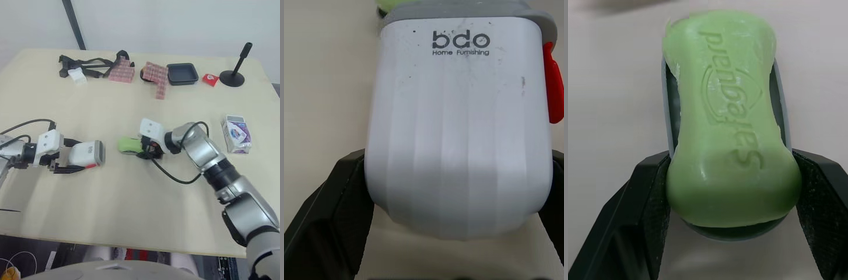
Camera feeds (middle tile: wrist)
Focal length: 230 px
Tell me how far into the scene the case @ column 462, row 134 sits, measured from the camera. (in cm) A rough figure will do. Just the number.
7

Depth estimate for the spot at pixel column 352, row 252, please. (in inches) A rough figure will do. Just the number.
3

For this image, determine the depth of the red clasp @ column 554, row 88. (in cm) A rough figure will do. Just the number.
8

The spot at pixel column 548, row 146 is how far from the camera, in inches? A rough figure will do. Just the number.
3

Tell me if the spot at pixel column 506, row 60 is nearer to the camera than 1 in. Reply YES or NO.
NO

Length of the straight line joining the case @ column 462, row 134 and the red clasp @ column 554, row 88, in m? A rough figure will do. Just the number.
0.04

